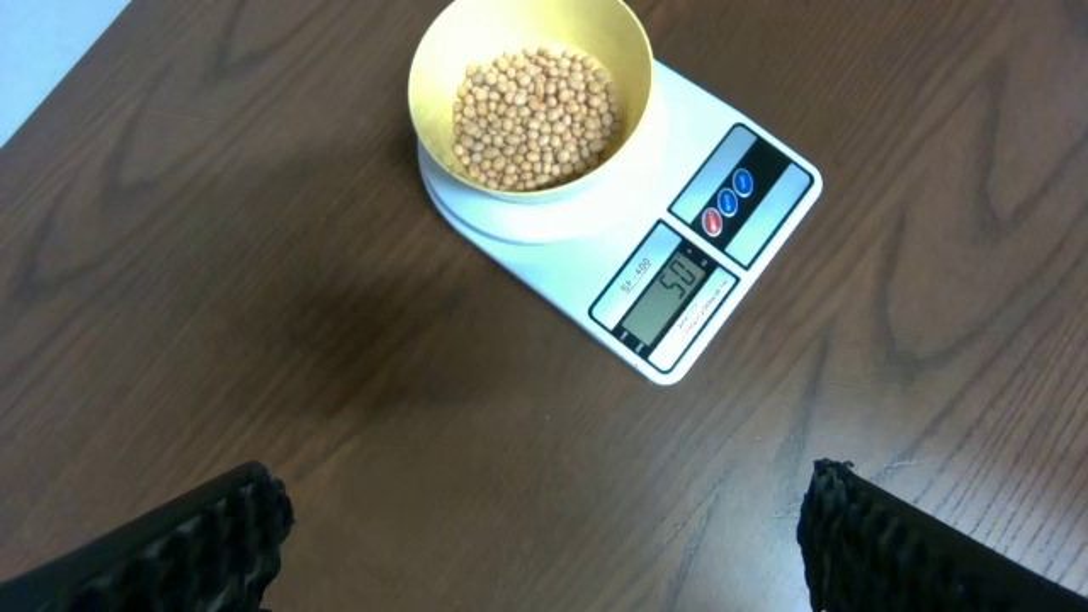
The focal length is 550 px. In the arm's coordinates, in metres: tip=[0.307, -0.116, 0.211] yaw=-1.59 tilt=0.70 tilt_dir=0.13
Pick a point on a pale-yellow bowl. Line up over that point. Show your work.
Pale-yellow bowl: at (481, 28)
Going straight down, the gripper lands at: (594, 460)
Error right in the image ≈ -0.053 m
Error up in the image ≈ 0.221 m
Image right, in the arm's axes = (cos(yaw), sin(yaw)) = (cos(-1.59), sin(-1.59)) = (-0.019, -1.000)
Image up, in the arm's axes = (-sin(yaw), cos(yaw)) = (1.000, -0.019)
Move = error right × image right + error up × image up = -0.053 × (-0.019, -1.000) + 0.221 × (1.000, -0.019) = (0.222, 0.049) m
New position = tip + move = (0.307, -0.116) + (0.222, 0.049) = (0.529, -0.067) m
Length of the move = √(0.222² + 0.049²) = 0.227 m
Lined up before the move (within 0.02 m)? 0.227 ≥ 0.02, so no
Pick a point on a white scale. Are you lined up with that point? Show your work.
White scale: at (643, 254)
Going straight down, the gripper lands at: (594, 460)
Error right in the image ≈ 0.029 m
Error up in the image ≈ 0.110 m
Image right, in the arm's axes = (cos(yaw), sin(yaw)) = (cos(-1.59), sin(-1.59)) = (-0.019, -1.000)
Image up, in the arm's axes = (-sin(yaw), cos(yaw)) = (1.000, -0.019)
Move = error right × image right + error up × image up = 0.029 × (-0.019, -1.000) + 0.110 × (1.000, -0.019) = (0.109, -0.031) m
New position = tip + move = (0.307, -0.116) + (0.109, -0.031) = (0.416, -0.147) m
Length of the move = √(0.109² + (-0.031)²) = 0.113 m
Lined up (within 0.02 m)? 0.113 ≥ 0.02, so no
